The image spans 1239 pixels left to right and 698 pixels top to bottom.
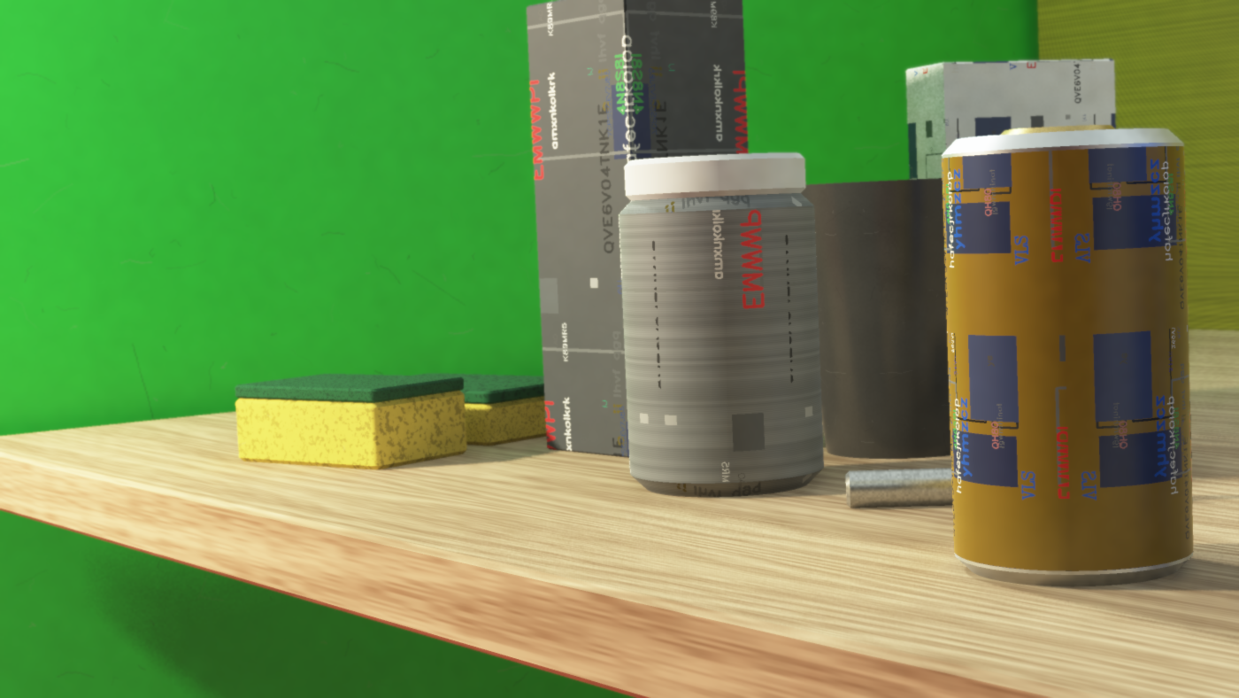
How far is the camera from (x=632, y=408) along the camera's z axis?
0.720 m

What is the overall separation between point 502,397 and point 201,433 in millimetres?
200

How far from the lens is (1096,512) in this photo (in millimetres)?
509

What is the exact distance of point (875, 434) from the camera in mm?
788

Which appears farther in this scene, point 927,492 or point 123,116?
point 123,116

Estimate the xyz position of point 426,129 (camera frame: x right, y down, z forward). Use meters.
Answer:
(-0.123, -0.140, 1.217)

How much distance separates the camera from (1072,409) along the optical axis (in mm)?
507

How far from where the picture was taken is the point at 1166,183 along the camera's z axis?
20.13 inches

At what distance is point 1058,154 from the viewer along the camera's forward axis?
503 millimetres

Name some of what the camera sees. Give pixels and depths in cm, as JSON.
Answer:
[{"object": "can", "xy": [1068, 355], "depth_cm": 50.6}, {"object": "jar", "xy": [720, 325], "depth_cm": 69.3}]

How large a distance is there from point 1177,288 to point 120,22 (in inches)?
29.33

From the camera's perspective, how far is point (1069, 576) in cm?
51.1

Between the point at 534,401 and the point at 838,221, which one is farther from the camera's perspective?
the point at 534,401

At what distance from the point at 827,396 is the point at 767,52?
2.058 feet

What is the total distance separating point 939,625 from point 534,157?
1.421ft

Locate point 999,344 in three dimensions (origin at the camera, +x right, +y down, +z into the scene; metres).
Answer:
(0.103, -0.001, 0.515)

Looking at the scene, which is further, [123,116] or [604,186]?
[123,116]

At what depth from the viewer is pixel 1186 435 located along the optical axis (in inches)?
20.59
